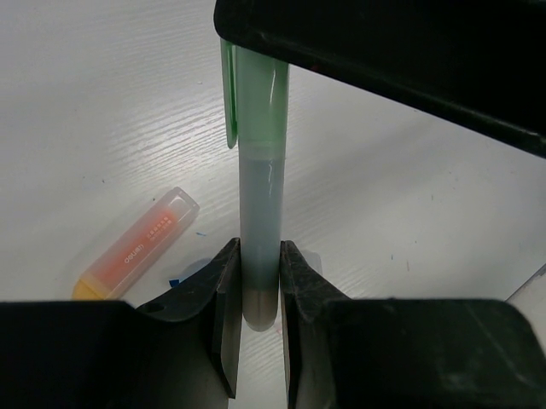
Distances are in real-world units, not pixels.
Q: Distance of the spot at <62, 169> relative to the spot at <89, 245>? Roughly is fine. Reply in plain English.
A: Going straight from the spot at <89, 245> to the spot at <62, 169> covers 49 mm.
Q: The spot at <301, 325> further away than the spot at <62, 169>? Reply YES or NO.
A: NO
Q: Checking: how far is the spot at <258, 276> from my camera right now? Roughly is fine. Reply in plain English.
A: The depth of the spot at <258, 276> is 98 mm.
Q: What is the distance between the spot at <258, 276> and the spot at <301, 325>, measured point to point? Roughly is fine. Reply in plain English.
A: The spot at <301, 325> lies at a distance from the spot at <258, 276> of about 66 mm.
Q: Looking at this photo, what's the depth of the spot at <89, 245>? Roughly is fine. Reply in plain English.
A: The z-distance from the camera to the spot at <89, 245> is 199 mm.
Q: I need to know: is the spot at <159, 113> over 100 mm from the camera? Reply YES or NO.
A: YES
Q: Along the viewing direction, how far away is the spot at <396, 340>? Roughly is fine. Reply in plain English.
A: Seen from the camera, the spot at <396, 340> lies at a depth of 32 mm.
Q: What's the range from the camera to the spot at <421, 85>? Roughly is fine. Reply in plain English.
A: Seen from the camera, the spot at <421, 85> lies at a depth of 73 mm.
